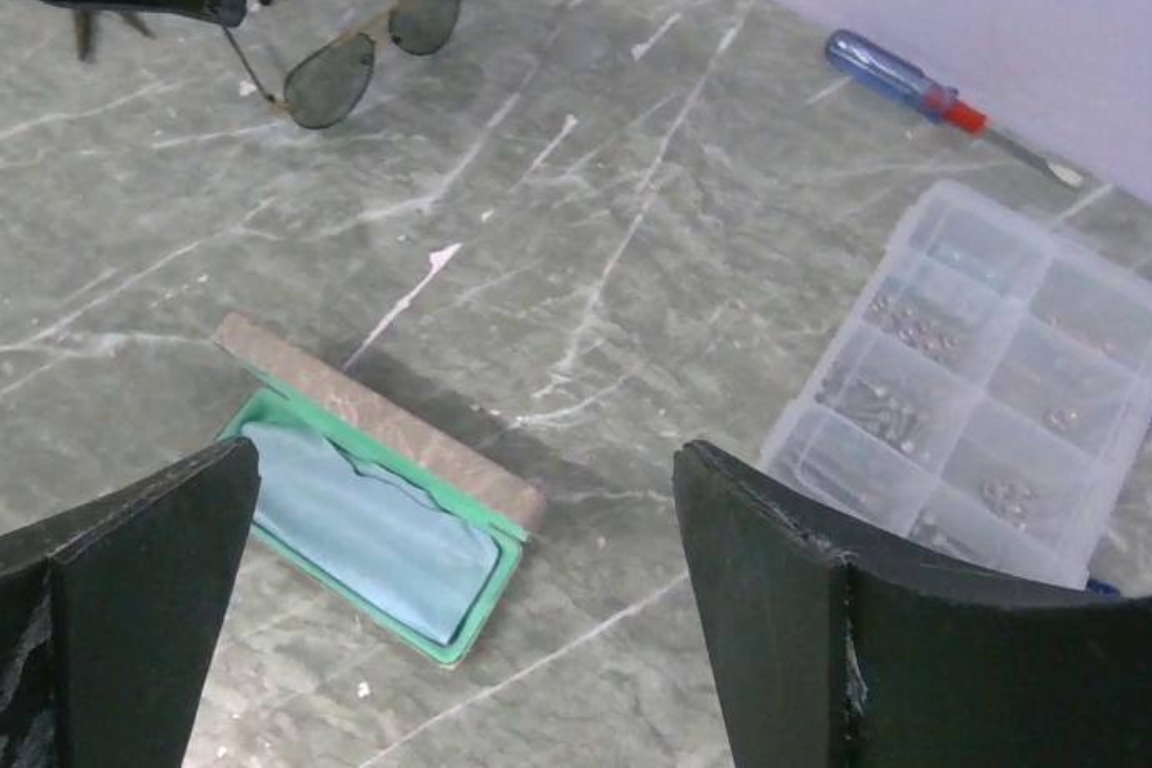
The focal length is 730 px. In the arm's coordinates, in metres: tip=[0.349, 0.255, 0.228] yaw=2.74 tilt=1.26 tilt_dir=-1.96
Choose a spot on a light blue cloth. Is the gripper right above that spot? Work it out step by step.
Light blue cloth: at (364, 525)
Going straight down, the gripper lands at: (497, 574)
Gap right in the image ~ -0.065 m
Gap up in the image ~ 0.021 m
Image right, in the arm's axes = (cos(yaw), sin(yaw)) = (cos(2.74), sin(2.74)) = (-0.920, 0.391)
Image up, in the arm's axes = (-sin(yaw), cos(yaw)) = (-0.391, -0.920)
Move = gap right * image right + gap up * image up = -0.065 * (-0.920, 0.391) + 0.021 * (-0.391, -0.920) = (0.052, -0.045) m
Target = tip + move = (0.349, 0.255) + (0.052, -0.045) = (0.401, 0.210) m
Length of the move = sqrt(0.052**2 + (-0.045)**2) = 0.069 m
Lined up (within 0.02 m)? 0.069 >= 0.02, so no
